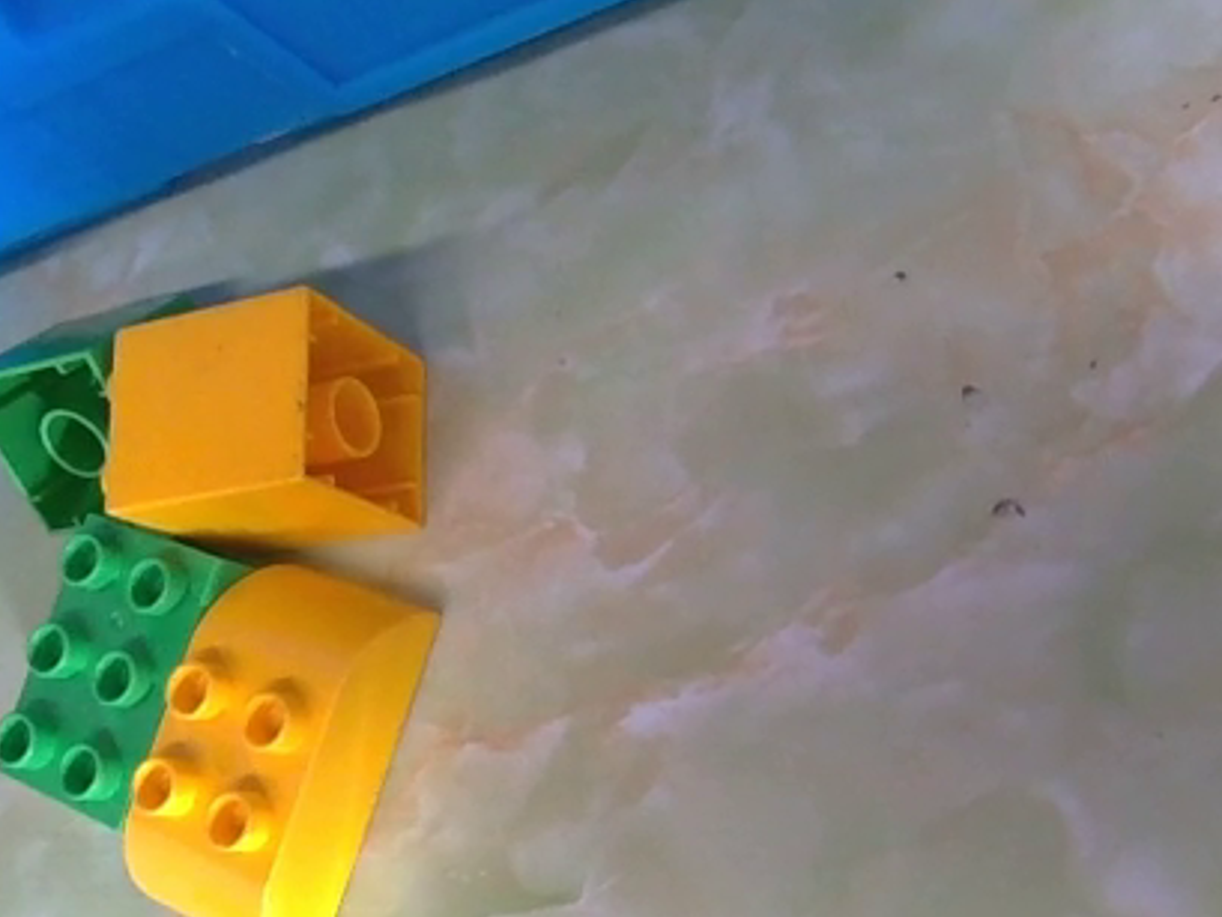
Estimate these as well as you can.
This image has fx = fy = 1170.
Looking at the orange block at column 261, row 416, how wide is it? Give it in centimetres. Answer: 4.9cm
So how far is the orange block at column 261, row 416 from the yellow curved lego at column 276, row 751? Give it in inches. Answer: 2.0in
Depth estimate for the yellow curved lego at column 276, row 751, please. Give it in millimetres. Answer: 179mm
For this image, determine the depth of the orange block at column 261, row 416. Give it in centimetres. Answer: 17.7cm
